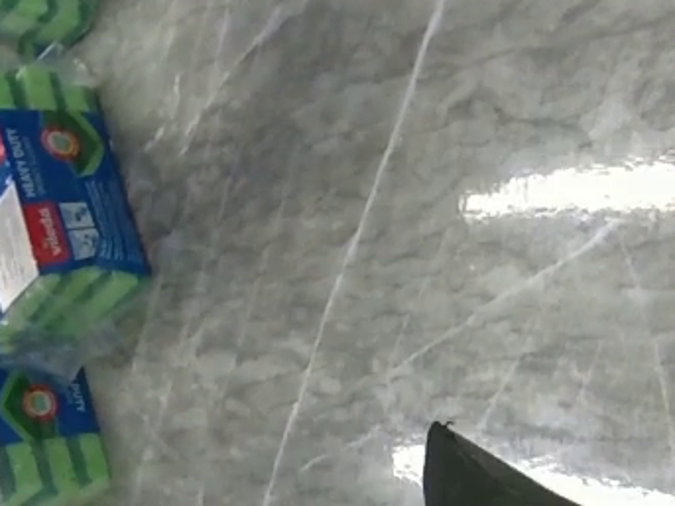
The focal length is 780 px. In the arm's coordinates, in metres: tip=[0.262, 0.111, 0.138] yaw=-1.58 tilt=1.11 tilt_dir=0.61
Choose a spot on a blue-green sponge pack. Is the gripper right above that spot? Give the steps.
Blue-green sponge pack: at (54, 465)
Where the gripper would land: (545, 394)
Gap right in the picture ≈ -0.241 m
Gap up in the picture ≈ -0.055 m
Picture right, in the arm's axes = (cos(yaw), sin(yaw)) = (cos(-1.58), sin(-1.58)) = (-0.009, -1.000)
Picture up, in the arm's axes = (-sin(yaw), cos(yaw)) = (1.000, -0.009)
Move = gap right × picture right + gap up × picture up = -0.241 × (-0.009, -1.000) + (-0.055) × (1.000, -0.009) = (-0.053, 0.241) m
Goal = tip + move = (0.262, 0.111) + (-0.053, 0.241) = (0.209, 0.352) m
Length of the move = √((-0.053)² + 0.241²) = 0.247 m
Lined up (within 0.02 m)? 0.247 ≥ 0.02, so no
